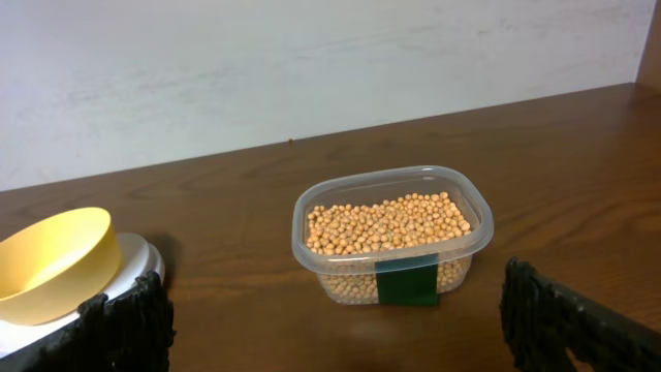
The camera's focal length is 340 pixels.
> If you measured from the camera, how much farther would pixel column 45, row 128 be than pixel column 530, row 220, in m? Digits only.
0.246
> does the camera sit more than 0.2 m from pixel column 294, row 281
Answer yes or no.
Yes
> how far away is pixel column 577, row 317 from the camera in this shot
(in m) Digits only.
0.065
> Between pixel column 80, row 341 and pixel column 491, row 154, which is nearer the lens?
pixel column 80, row 341
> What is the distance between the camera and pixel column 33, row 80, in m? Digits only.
0.548
